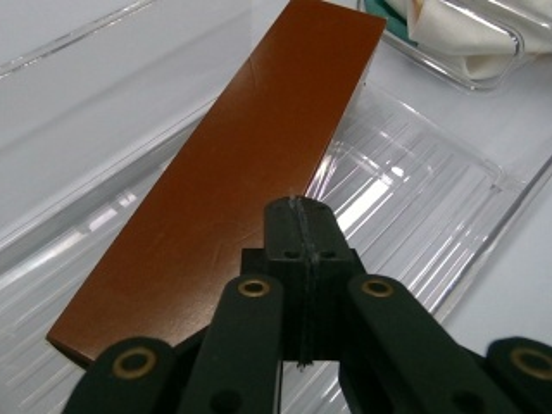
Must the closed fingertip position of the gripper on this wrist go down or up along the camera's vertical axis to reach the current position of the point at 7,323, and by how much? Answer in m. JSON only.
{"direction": "down", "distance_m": 0.043}

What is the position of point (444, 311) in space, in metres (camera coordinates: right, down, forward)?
(0.075, 0.047, 0.172)

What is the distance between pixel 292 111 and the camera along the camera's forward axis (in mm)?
153

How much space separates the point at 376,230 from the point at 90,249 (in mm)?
140

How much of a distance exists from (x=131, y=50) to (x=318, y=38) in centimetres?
13.9

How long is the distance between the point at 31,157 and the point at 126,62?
0.285 feet

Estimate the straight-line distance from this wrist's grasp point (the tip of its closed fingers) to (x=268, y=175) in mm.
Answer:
23

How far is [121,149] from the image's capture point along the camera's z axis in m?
0.20

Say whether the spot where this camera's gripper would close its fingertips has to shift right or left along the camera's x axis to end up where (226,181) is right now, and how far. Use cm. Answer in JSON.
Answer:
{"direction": "left", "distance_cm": 2.1}

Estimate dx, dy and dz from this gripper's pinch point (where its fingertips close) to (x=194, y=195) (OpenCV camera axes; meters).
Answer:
(-0.033, -0.012, 0.018)

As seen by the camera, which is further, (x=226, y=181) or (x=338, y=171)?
(x=338, y=171)

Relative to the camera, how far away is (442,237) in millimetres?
191

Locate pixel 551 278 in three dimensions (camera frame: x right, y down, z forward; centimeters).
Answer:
(13.0, 3.4, 18.4)

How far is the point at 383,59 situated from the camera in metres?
0.25

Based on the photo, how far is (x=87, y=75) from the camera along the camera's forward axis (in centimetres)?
23.3

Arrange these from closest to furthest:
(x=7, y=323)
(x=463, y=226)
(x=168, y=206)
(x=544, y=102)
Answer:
(x=168, y=206) < (x=7, y=323) < (x=463, y=226) < (x=544, y=102)

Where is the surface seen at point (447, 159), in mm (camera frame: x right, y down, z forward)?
(96, -27, 215)

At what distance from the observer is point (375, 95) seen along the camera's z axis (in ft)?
0.77

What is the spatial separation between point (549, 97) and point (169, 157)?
0.24 m

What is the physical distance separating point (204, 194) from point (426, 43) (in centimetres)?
18.4

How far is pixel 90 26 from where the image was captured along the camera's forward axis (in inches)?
10.07

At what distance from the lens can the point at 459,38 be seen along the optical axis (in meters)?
0.23

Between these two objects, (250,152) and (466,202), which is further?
(466,202)

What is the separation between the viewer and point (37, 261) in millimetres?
170

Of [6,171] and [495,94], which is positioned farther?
[495,94]

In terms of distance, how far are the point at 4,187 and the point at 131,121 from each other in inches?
2.99

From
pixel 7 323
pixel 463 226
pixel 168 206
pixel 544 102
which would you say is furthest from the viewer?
pixel 544 102
